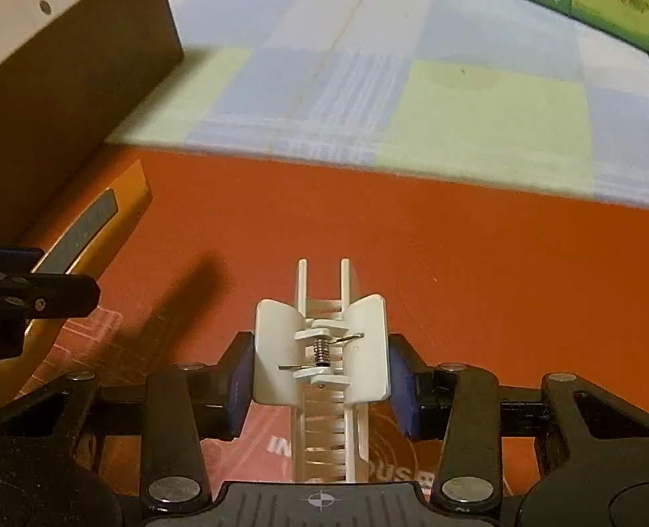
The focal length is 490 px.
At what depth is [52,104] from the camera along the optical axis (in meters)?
0.322

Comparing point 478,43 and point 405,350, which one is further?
point 478,43

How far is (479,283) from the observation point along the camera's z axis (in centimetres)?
26.7

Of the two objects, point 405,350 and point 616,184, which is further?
point 616,184

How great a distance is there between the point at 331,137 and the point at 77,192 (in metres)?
0.204

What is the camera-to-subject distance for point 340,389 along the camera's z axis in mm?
140

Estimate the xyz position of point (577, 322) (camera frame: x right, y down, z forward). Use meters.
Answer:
(0.135, 0.034, 0.243)

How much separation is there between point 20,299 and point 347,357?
11.3 cm

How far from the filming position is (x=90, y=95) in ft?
1.167

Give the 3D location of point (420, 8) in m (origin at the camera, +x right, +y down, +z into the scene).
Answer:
(0.097, -0.255, 0.451)

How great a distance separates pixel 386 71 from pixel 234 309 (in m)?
0.241

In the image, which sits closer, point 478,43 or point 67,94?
point 67,94

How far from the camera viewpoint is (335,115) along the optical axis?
366 mm

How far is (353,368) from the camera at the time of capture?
0.140 metres

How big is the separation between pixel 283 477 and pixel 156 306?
0.128 meters

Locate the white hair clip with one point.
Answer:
(322, 352)

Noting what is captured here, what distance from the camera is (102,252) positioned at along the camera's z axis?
0.217 meters

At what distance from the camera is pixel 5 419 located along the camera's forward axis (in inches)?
2.81
